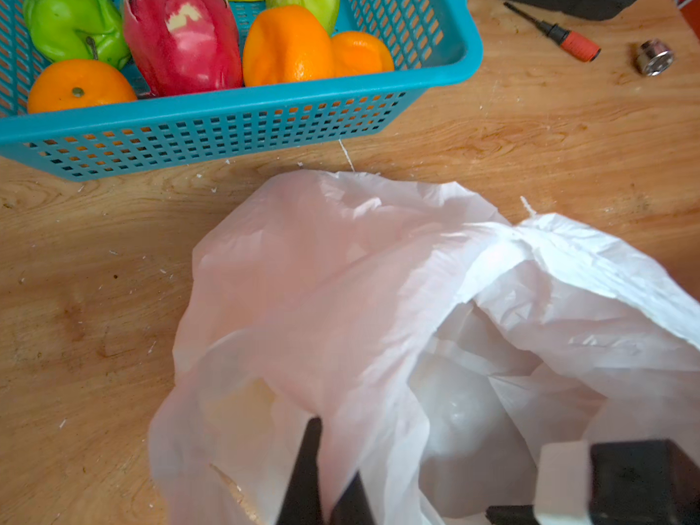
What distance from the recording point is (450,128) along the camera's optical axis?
0.348 metres

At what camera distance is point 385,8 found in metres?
0.298

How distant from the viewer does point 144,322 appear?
0.768ft

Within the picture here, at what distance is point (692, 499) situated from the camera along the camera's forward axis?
12.2 cm

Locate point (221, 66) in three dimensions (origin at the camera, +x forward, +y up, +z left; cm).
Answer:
(22.2, 13.0, 9.2)

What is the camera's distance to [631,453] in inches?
4.98

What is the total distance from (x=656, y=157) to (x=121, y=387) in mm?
576

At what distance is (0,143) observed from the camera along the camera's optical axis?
0.147 metres

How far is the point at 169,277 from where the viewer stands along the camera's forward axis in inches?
9.68

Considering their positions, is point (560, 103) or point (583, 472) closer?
point (583, 472)

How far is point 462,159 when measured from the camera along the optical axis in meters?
0.341

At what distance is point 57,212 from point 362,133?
0.260 metres

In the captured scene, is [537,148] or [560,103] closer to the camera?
[537,148]

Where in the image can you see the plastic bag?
[329, 278]

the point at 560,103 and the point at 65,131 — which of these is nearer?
the point at 65,131

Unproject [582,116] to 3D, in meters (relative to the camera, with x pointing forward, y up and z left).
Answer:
(0.397, 0.158, -0.265)

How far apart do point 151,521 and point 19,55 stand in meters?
0.325

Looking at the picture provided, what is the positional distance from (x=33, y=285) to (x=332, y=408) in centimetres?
26.4
